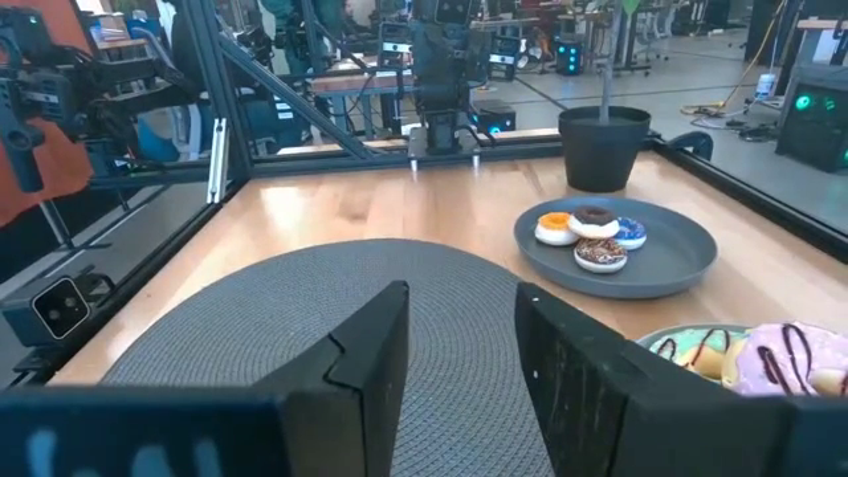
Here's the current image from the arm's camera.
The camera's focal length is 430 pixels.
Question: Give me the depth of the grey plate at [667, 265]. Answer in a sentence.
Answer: In camera coordinates, the grey plate at [667, 265] has a depth of 41.7 centimeters.

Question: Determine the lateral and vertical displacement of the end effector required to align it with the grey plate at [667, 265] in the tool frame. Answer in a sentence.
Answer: Move the gripper 22.4 centimeters to the right and 11.5 centimeters down.

